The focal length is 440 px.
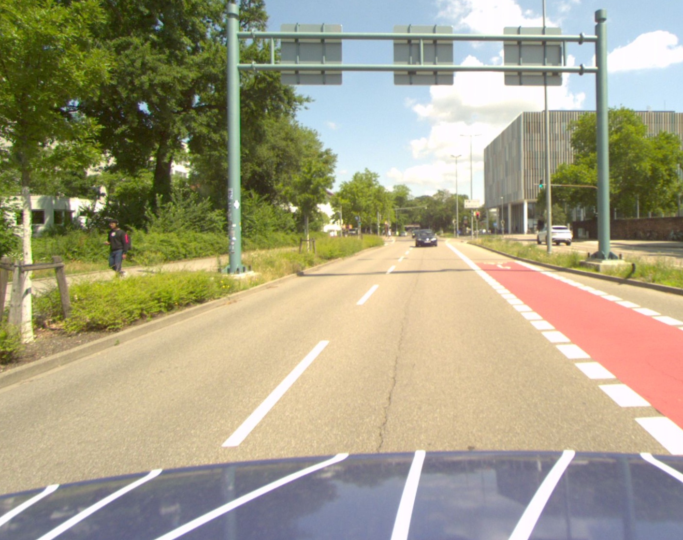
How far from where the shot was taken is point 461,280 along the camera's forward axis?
12.8 meters

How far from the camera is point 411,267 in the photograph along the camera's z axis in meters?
18.2

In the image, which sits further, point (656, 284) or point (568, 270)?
point (568, 270)

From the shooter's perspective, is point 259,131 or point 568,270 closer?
point 568,270

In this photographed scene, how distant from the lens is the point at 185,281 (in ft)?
33.1

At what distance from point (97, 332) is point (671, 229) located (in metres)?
44.6

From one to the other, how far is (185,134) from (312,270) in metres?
9.77

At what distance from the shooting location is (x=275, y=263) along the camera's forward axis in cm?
1483

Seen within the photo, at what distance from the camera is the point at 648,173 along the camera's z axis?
41.1 meters

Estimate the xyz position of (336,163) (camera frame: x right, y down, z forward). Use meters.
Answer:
(-0.16, -9.97, 41.24)

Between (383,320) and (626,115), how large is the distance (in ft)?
170

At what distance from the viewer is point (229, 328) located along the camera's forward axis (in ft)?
27.6

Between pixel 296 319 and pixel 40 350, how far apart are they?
3680 mm

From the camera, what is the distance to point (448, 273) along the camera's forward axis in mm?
14948

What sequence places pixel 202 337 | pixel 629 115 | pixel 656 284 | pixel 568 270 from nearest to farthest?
pixel 202 337 < pixel 656 284 < pixel 568 270 < pixel 629 115

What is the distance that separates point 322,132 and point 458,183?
94.7 ft

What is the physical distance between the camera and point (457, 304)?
910 cm

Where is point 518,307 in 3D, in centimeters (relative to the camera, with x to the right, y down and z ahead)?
(352, 75, 827)

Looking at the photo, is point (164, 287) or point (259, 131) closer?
point (164, 287)

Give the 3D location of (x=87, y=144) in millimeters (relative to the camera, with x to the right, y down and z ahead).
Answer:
(-3588, -1854, 7050)

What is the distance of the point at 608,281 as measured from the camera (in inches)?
395

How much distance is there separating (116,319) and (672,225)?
1747 inches

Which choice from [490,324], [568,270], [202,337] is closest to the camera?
[490,324]
